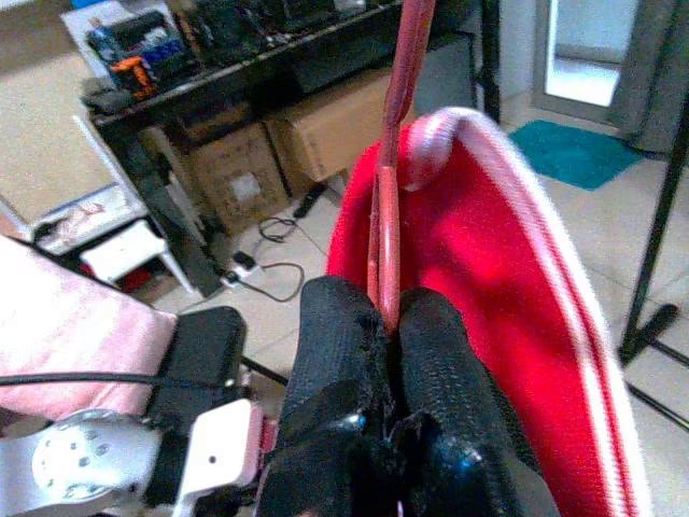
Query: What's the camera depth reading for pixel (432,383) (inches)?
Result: 2.5 in.
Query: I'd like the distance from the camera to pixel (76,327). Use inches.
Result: 29.8 in.
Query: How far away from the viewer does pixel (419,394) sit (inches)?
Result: 2.5 in.
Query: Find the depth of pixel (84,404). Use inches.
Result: 28.6 in.
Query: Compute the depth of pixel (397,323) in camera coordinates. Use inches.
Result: 3.2 in.
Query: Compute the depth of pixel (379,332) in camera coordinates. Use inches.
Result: 2.9 in.
